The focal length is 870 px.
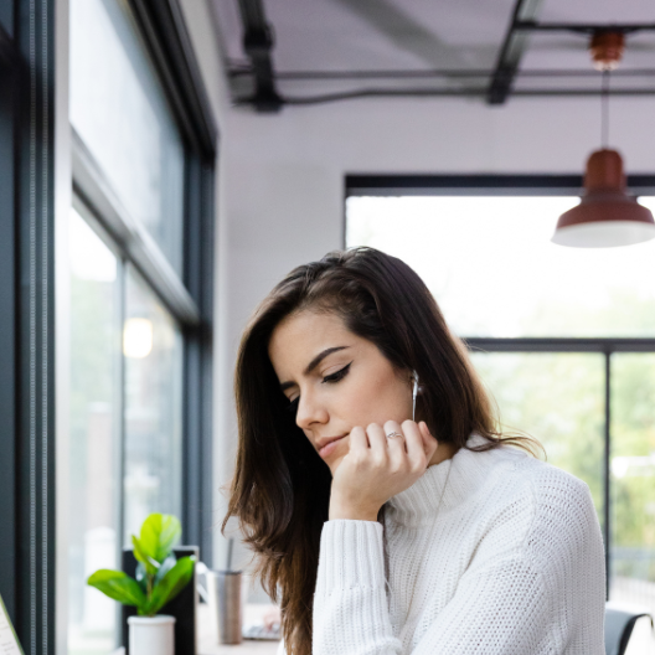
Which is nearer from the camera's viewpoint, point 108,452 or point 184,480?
point 108,452

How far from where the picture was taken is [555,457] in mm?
4220

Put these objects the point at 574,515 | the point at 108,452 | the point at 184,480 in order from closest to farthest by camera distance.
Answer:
the point at 574,515 → the point at 108,452 → the point at 184,480

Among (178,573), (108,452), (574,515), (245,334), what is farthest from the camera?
(108,452)

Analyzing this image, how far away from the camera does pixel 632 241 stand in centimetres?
330

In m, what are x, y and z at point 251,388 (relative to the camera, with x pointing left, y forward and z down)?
(0.13, 1.45, 0.10)

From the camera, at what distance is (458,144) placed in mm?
4214

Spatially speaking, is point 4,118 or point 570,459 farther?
point 570,459

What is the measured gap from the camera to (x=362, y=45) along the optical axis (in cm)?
419

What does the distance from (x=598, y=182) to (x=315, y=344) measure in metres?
2.28

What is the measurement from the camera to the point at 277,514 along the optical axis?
4.77 ft

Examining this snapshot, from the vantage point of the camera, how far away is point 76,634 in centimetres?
204

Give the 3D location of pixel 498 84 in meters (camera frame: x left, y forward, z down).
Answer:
(-0.80, 4.07, -1.13)

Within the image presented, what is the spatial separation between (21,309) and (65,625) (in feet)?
1.94

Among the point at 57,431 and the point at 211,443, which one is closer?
the point at 57,431

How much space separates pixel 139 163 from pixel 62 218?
126 cm

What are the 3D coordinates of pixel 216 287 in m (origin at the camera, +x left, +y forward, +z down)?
(0.50, 3.88, -0.18)

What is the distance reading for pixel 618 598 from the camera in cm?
414

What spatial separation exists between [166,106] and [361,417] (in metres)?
2.31

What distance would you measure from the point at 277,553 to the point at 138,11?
70.6 inches

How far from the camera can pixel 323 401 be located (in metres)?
1.26

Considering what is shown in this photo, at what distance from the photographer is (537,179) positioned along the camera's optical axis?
4.24m

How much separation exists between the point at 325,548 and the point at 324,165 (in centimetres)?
324
